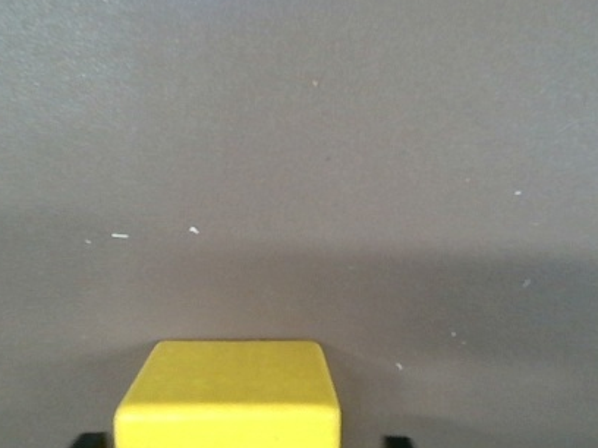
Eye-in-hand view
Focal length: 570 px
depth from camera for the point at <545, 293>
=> About 17.2 centimeters
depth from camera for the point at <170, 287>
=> About 16.9 centimeters
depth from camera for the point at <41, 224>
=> About 16.5 centimeters
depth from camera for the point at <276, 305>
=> About 17.0 centimeters
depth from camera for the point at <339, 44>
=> About 16.3 centimeters
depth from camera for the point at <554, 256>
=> About 17.1 centimeters
